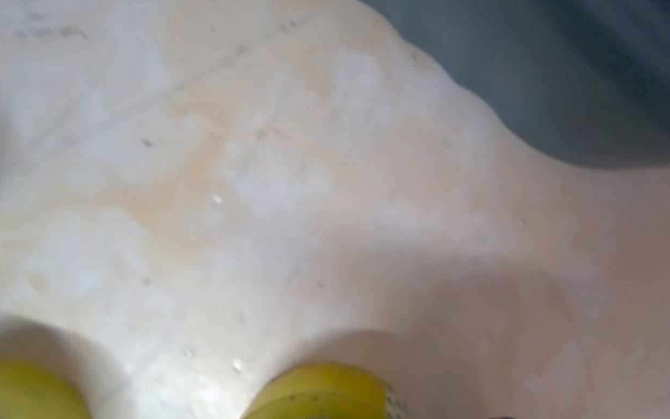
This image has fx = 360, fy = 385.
* **estimated 3D distance, the spot at pixel x=282, y=333 to the spot at pixel x=186, y=30:** 7.9 cm.
* **the spot at pixel x=229, y=285 depth estimate:** 10.5 cm.
* **distance from camera to the spot at pixel x=282, y=333:** 10.3 cm.
* **point-to-point distance the spot at pixel x=428, y=141–the spot at pixel x=308, y=179:** 3.4 cm.
* **distance camera to the spot at pixel x=308, y=179:** 10.4 cm.
* **estimated depth of the spot at pixel x=336, y=353:** 10.1 cm.
